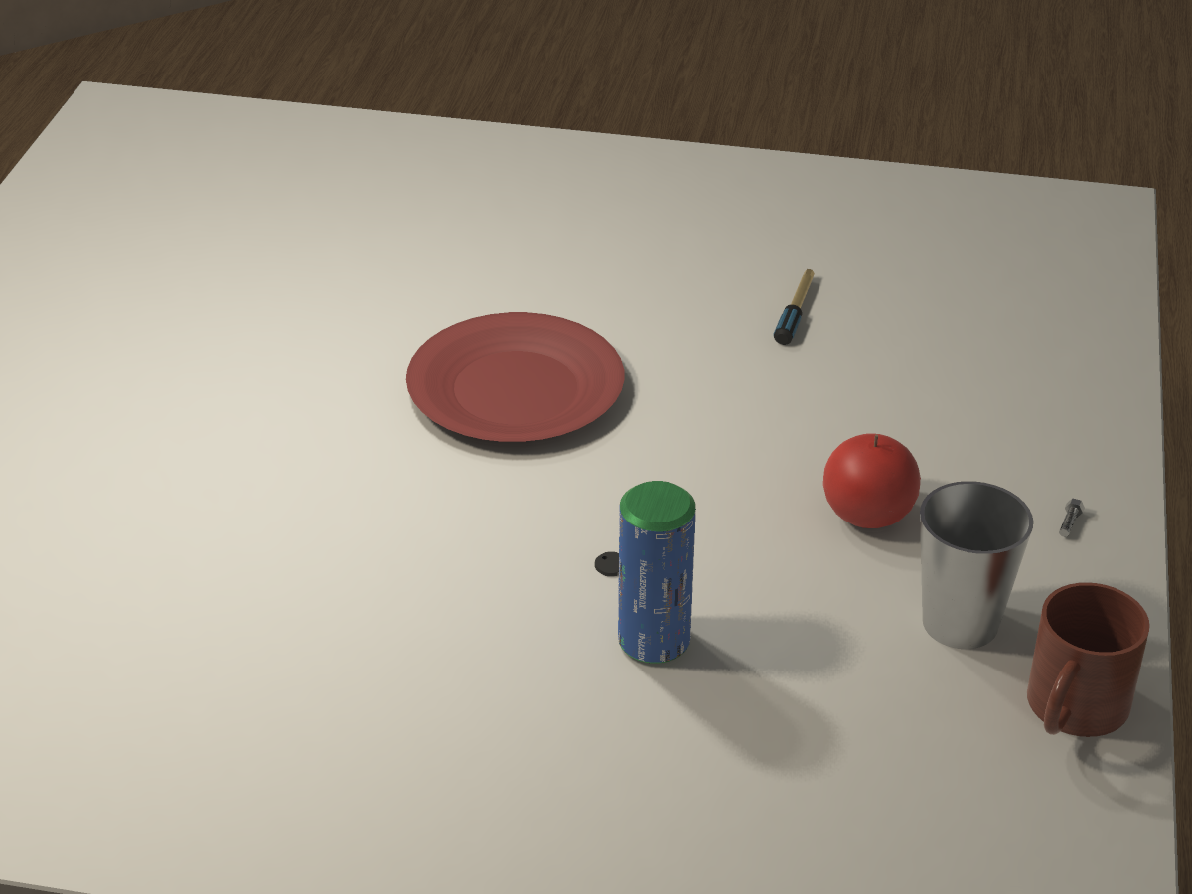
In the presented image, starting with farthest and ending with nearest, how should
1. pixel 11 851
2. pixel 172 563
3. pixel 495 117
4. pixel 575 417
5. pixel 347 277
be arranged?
pixel 495 117 → pixel 347 277 → pixel 575 417 → pixel 172 563 → pixel 11 851

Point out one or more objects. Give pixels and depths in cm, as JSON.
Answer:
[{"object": "bolt", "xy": [1071, 515], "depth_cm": 161.8}, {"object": "screwdriver", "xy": [793, 311], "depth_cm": 182.2}]

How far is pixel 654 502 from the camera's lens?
1.436 m

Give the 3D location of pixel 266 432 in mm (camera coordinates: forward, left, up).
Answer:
(1714, 272, 12)

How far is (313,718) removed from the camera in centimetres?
145.9

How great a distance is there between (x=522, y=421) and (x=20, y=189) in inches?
24.42

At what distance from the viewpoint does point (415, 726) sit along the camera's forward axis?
57.21 inches

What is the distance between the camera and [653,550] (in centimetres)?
143.0

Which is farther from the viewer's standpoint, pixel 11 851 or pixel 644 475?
pixel 644 475

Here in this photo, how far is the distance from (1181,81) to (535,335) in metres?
2.368

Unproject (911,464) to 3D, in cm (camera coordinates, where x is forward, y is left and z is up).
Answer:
(159.1, -24.1, -1.3)

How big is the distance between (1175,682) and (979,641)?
1.180 metres

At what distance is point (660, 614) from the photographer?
1.467 metres

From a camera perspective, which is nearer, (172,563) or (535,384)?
(172,563)

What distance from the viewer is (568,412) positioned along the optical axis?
5.651 ft

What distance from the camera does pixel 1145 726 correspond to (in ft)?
4.772

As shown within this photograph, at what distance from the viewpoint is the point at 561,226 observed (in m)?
1.961

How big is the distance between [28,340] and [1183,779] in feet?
4.743
